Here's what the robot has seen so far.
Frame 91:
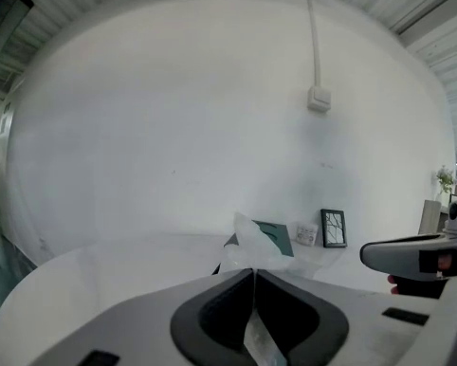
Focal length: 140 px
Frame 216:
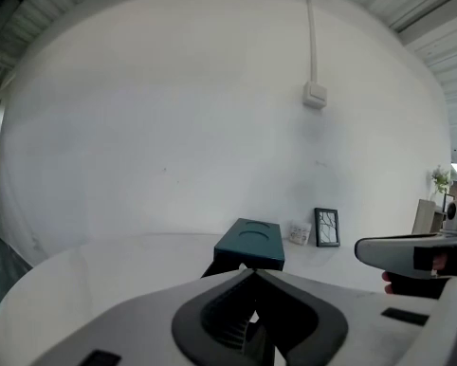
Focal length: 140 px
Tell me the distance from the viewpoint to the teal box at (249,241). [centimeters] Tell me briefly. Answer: Close to 31.8cm.
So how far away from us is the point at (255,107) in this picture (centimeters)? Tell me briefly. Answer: It's 47.5cm away.
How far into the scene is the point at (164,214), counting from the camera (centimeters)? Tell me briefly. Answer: Estimated at 49.9cm.
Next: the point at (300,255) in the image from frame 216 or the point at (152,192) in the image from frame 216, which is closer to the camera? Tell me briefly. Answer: It's the point at (300,255) in the image from frame 216.
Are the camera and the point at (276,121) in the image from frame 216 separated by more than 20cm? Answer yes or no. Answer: Yes.
